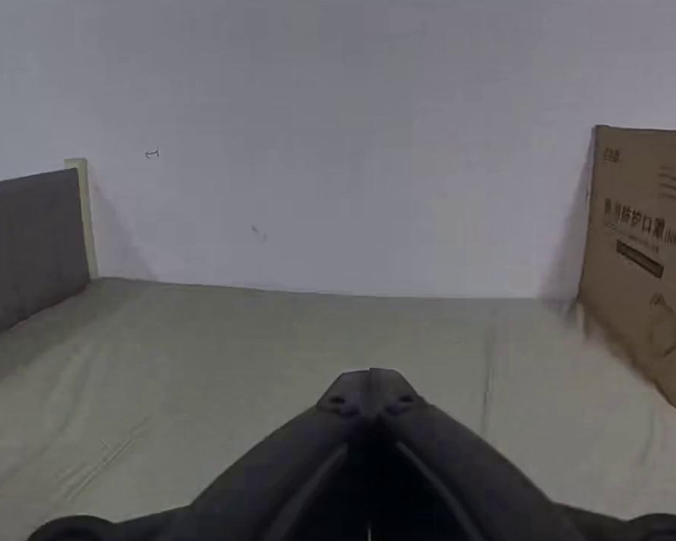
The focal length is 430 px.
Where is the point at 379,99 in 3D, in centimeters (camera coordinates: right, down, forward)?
(10.4, -43.2, 101.9)

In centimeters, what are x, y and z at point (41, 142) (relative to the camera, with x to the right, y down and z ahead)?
(-102.1, -39.0, 119.1)

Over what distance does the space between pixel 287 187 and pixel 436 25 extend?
58.2 centimetres

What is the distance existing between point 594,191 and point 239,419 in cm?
102.0

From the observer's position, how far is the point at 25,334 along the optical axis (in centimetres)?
86.4

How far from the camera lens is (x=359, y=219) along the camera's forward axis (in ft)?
3.71

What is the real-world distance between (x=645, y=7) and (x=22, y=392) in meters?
1.71

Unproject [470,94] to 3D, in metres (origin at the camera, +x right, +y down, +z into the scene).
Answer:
(0.335, -0.439, 0.982)

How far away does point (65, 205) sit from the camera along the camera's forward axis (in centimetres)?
110.6

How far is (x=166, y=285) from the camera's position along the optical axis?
1.23 metres

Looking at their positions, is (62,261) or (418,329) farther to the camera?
(62,261)

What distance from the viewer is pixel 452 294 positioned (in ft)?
3.83

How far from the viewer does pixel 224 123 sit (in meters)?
1.09

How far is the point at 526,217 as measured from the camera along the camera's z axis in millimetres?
1069

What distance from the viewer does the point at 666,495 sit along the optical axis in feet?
1.40

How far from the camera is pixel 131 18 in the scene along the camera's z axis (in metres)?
1.02

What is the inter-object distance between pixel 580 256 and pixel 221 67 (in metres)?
1.13

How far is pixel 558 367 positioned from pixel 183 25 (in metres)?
1.27

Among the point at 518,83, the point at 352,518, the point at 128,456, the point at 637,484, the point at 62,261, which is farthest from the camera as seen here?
the point at 62,261

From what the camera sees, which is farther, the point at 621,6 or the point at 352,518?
the point at 621,6

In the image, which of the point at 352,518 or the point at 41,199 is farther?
the point at 41,199

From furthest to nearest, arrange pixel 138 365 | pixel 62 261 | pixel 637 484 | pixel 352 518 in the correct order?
pixel 62 261 → pixel 138 365 → pixel 637 484 → pixel 352 518

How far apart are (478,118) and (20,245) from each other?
1243 millimetres
